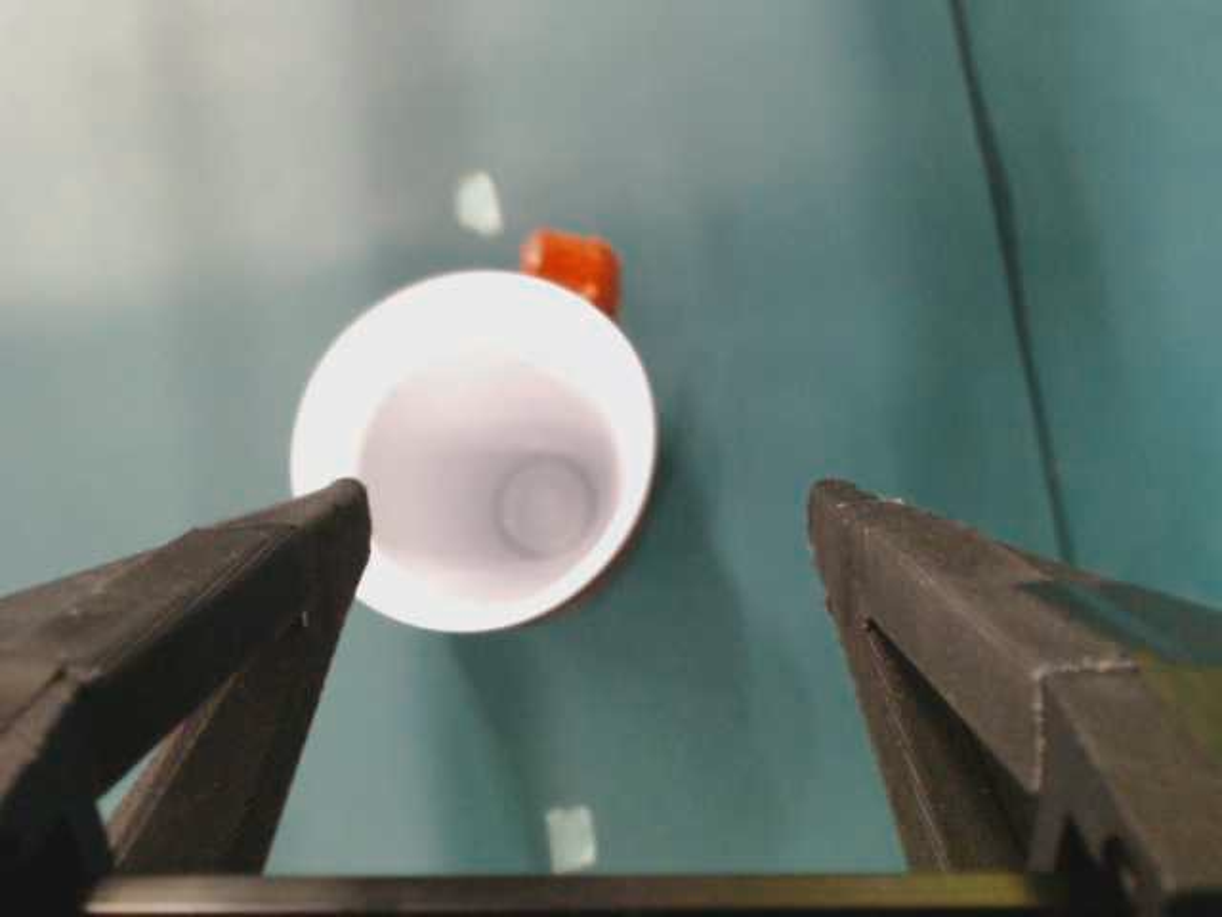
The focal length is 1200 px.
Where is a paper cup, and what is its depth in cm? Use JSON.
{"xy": [478, 449], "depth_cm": 31.8}
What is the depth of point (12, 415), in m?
0.347
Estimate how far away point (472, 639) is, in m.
0.339
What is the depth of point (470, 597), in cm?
27.8
